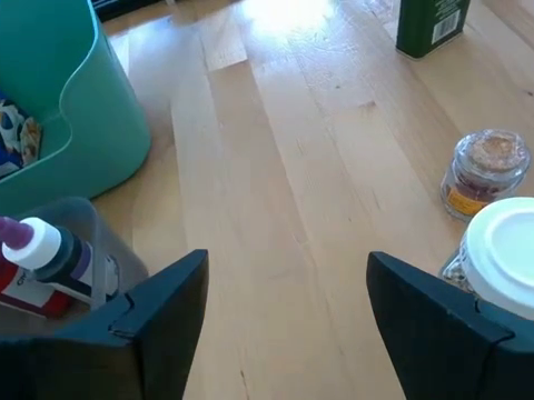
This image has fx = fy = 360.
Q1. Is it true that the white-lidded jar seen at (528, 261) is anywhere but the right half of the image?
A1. No.

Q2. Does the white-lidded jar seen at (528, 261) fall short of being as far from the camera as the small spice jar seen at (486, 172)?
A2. Yes.

